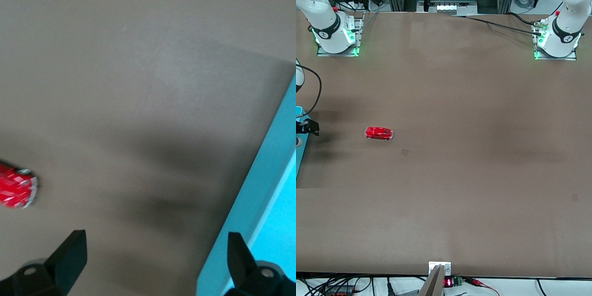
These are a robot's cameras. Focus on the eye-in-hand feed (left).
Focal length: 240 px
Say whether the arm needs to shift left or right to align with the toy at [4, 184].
left
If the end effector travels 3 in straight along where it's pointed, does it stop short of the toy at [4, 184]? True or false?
True
